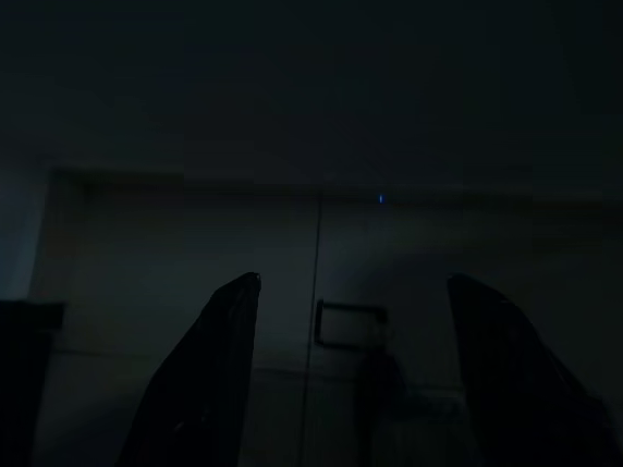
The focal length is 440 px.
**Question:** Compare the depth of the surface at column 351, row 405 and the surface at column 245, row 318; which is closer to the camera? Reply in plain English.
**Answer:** The surface at column 245, row 318 is in front.

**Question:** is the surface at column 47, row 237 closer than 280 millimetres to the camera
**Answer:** no

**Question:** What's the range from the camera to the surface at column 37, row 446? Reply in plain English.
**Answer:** 641 millimetres.

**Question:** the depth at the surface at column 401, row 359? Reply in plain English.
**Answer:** That's 614 millimetres.

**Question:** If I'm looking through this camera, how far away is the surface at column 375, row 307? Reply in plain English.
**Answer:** The depth is 634 millimetres.

